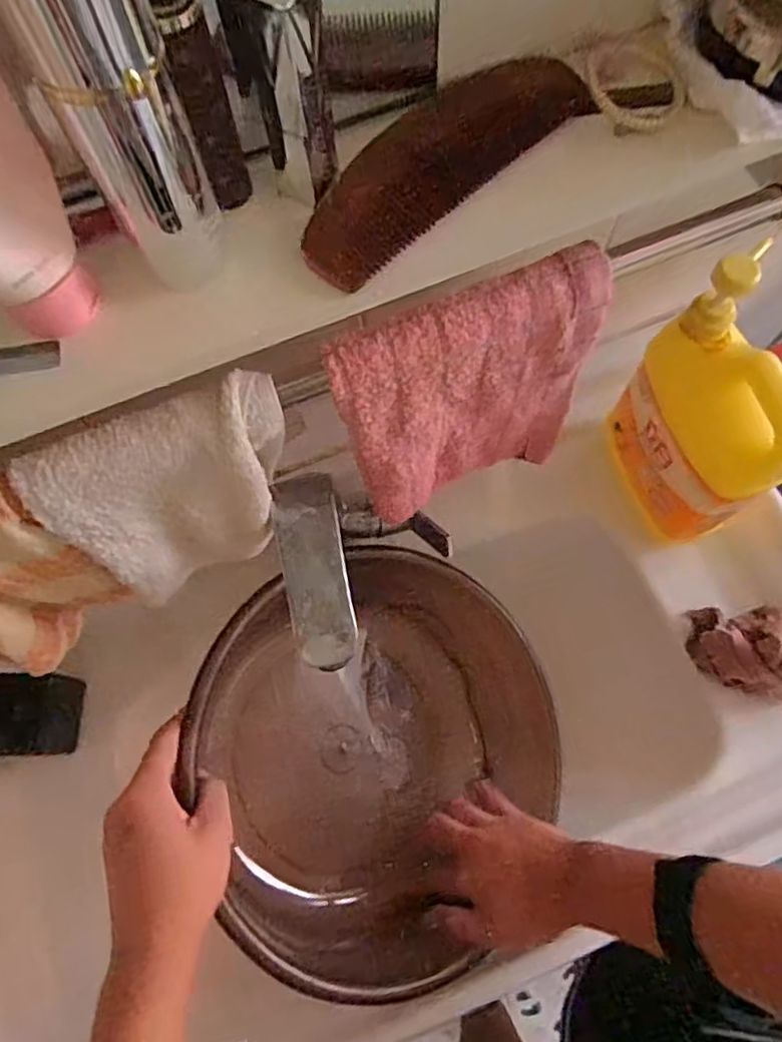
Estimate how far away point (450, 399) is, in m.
0.410
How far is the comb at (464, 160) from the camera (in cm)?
28.4
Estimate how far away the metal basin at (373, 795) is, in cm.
56.9
